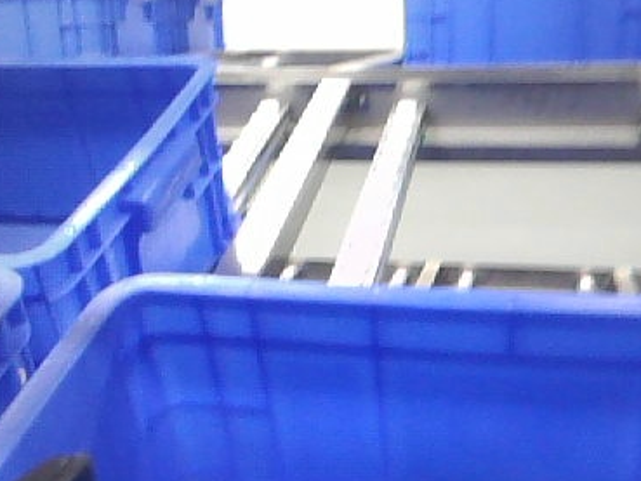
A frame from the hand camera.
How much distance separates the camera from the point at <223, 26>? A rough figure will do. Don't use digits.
Two hundred four centimetres.
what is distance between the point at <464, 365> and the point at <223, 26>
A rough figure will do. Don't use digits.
One hundred seventy-three centimetres.
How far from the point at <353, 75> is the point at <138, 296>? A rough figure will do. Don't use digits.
Seventy centimetres.
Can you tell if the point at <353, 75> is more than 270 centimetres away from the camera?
No.
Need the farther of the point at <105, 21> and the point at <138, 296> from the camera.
The point at <105, 21>.
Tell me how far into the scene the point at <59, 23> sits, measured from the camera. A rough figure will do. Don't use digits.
One hundred fifty-seven centimetres.
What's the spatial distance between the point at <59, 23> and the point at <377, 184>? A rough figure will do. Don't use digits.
Ninety-two centimetres.
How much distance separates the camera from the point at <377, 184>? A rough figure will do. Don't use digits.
Eighty-nine centimetres.
